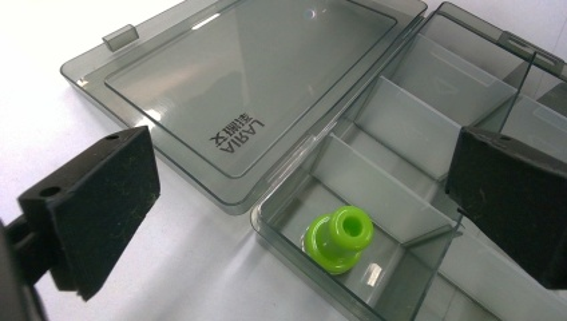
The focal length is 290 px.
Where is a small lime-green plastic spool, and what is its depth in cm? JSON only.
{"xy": [338, 238], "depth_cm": 10.8}
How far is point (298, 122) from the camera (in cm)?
17.7
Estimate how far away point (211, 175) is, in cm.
15.4
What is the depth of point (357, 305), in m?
0.097
